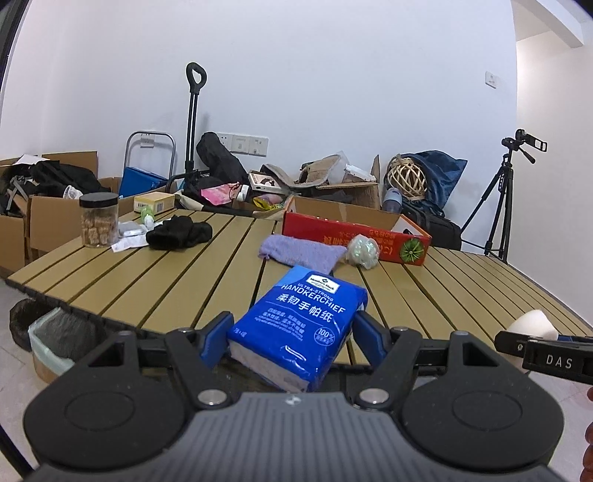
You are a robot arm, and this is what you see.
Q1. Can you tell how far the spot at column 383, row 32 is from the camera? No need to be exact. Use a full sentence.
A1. In camera coordinates, the spot at column 383, row 32 has a depth of 1.05 m.

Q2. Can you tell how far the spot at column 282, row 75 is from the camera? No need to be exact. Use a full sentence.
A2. In camera coordinates, the spot at column 282, row 75 has a depth of 1.15 m.

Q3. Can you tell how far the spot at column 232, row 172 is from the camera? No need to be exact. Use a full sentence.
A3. In camera coordinates, the spot at column 232, row 172 has a depth of 1.14 m.

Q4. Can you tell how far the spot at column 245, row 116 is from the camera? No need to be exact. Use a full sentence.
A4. In camera coordinates, the spot at column 245, row 116 has a depth of 1.22 m.

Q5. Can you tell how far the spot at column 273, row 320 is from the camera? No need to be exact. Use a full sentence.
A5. In camera coordinates, the spot at column 273, row 320 has a depth of 0.14 m.

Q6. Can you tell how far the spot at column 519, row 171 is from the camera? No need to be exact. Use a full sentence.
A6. In camera coordinates, the spot at column 519, row 171 has a depth of 1.75 m.

